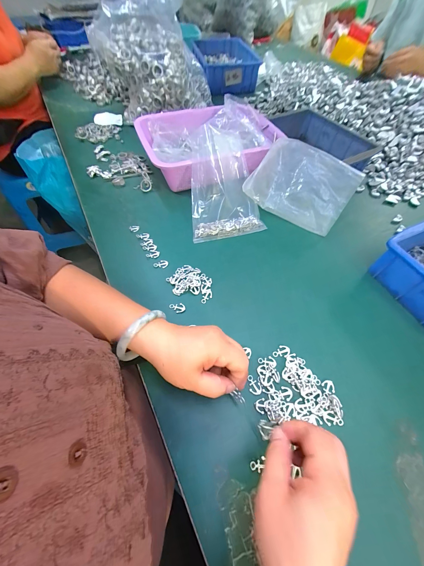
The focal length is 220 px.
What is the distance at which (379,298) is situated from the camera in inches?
14.18

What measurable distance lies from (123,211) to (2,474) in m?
0.425

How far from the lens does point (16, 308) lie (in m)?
0.172

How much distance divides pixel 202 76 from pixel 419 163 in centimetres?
69.4

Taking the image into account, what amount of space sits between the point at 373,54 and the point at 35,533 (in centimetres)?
138.9

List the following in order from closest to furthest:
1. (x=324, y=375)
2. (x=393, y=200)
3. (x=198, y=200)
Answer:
(x=324, y=375), (x=198, y=200), (x=393, y=200)

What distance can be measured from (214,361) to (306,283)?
230 millimetres

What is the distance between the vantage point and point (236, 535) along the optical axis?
0.693ft

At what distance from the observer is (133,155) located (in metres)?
0.546

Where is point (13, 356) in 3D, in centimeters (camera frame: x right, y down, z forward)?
(-13.1, 4.8, 14.4)

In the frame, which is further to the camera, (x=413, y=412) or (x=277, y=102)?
(x=277, y=102)

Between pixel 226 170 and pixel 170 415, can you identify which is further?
pixel 226 170

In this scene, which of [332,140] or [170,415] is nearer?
[170,415]

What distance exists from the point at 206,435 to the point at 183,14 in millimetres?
1970

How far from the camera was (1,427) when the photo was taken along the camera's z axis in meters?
0.124

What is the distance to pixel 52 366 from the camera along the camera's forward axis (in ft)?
0.521

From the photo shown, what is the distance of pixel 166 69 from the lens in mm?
540

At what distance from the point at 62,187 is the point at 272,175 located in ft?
2.118

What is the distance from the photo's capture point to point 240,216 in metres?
0.441

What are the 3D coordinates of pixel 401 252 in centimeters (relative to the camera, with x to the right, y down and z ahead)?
(28.3, -4.6, 32.7)

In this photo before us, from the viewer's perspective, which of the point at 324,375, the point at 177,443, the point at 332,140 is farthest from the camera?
the point at 332,140

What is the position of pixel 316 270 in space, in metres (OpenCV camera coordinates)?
(0.184, -0.022, 0.386)

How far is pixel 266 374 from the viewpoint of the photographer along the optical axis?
287mm
